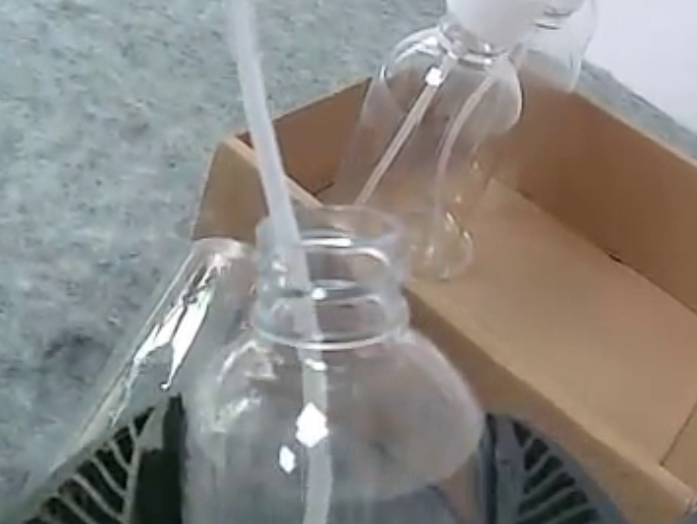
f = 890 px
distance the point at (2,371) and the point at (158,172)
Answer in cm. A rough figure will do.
roughly 12 cm
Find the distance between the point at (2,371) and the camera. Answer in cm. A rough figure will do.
roughly 27 cm
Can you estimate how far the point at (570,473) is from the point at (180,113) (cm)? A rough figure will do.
roughly 32 cm
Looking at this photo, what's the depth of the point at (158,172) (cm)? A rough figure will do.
roughly 37 cm
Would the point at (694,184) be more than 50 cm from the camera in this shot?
no
